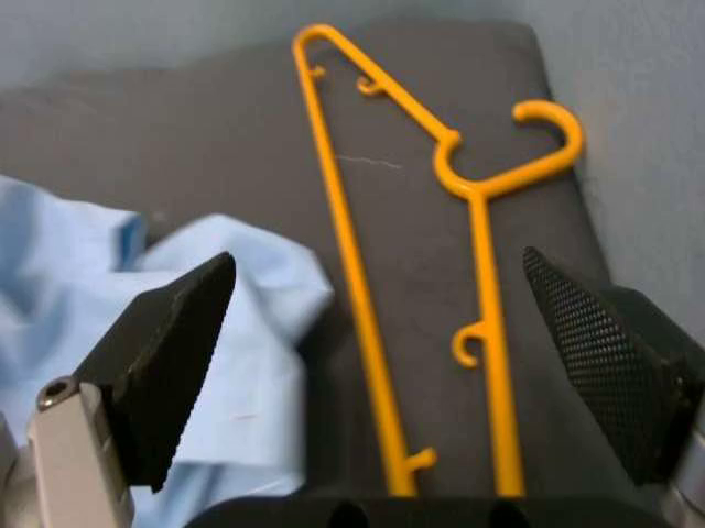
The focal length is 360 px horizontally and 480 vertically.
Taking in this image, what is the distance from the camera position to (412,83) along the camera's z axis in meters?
0.34

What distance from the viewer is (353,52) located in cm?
36.3

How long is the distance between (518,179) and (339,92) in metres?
0.18

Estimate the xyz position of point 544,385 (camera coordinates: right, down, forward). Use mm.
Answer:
(109, 50, 198)

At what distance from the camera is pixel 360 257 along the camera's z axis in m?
0.25

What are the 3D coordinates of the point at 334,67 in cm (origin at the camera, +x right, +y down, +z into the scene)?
(-1.6, -15.7, 37.5)

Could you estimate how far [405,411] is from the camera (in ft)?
0.66

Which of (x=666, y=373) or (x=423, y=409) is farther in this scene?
(x=423, y=409)

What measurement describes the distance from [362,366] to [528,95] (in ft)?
0.80

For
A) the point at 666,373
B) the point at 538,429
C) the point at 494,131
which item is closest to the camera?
the point at 666,373

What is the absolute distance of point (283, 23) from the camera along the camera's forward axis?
464 millimetres

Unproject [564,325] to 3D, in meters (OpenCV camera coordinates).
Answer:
(0.060, 0.012, 0.100)

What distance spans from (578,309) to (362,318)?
14.2 cm

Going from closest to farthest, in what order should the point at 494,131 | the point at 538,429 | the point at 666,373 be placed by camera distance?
the point at 666,373 → the point at 538,429 → the point at 494,131

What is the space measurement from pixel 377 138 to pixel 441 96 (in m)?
0.07

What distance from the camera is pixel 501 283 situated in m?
0.23

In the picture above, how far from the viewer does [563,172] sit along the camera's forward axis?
0.891 ft

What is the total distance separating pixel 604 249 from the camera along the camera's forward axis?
24.2 cm

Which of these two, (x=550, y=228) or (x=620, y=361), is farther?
(x=550, y=228)

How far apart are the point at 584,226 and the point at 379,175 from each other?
0.496ft

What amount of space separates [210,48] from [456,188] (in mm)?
406

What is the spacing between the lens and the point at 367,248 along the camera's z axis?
257 millimetres
